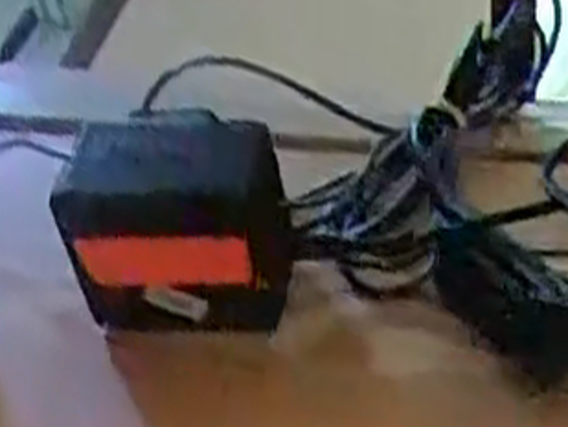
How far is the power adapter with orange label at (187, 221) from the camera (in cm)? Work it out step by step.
Edges: (52, 216), (290, 216)
Actual size ≈ 9.5 cm
Apparent size = 290 - 52 = 238 px
Focal length ≈ 1410 px
Distance from the camera = focal length * actual size / apparent size = 1410 * 9.5 / 238 = 56.3 cm
